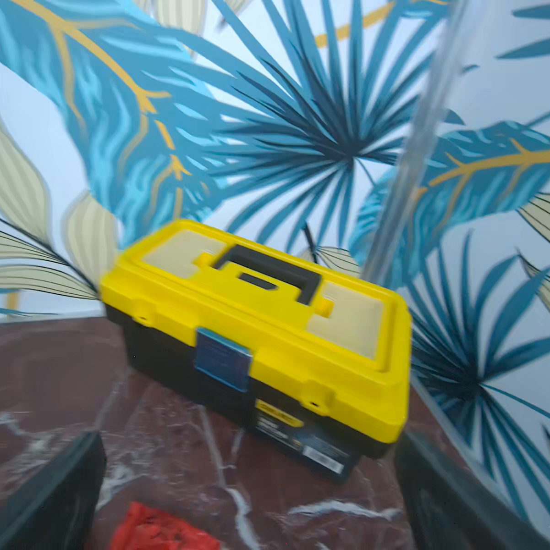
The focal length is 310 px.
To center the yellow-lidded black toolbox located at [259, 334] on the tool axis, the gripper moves 0.8 cm to the right and 10.1 cm down.
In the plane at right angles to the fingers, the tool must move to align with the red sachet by 8.9 cm to the left and 25.5 cm down.
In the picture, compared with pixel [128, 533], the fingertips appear higher.
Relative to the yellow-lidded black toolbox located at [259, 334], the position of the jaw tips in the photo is lower.
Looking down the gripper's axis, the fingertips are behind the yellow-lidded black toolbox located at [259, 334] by 18.5 cm.
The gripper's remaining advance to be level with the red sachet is 10.1 cm.
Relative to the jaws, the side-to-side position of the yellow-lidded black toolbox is 0.8 cm to the right.
